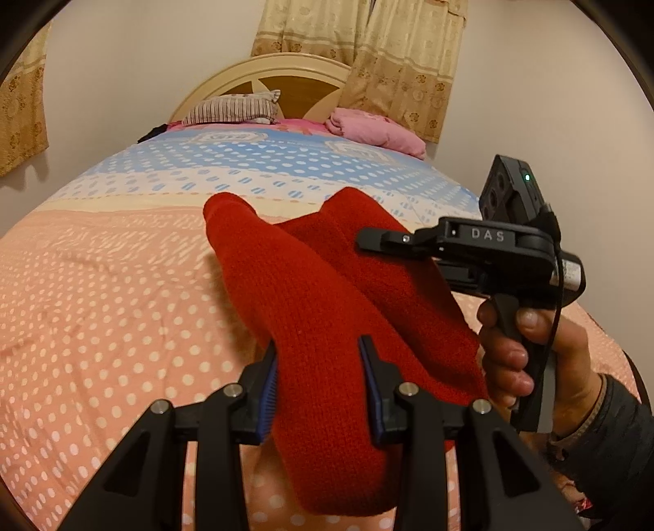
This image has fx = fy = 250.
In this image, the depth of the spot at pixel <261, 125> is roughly 1.242 m.
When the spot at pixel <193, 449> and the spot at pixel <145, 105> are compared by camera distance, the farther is the spot at pixel <145, 105>.
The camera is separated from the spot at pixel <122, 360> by 0.162 m.
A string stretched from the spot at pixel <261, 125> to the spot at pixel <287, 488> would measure 1.561 m.
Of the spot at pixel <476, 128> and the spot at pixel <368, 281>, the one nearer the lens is the spot at pixel <368, 281>.
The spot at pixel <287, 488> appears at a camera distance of 0.124 m.
